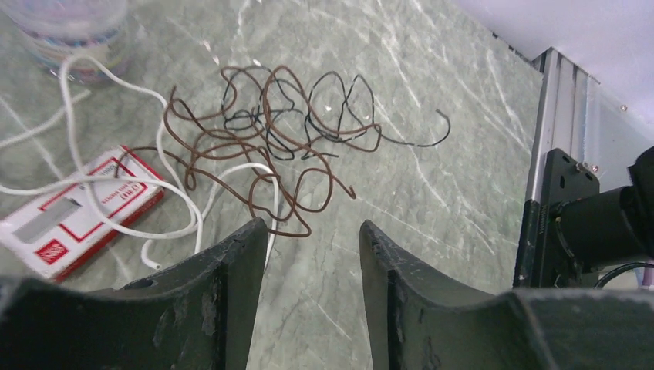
<question>Could you work out how far sideways the hand needs to shift to line up with the small red-and-white box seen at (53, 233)?</question>
<answer>0.129 metres left</answer>
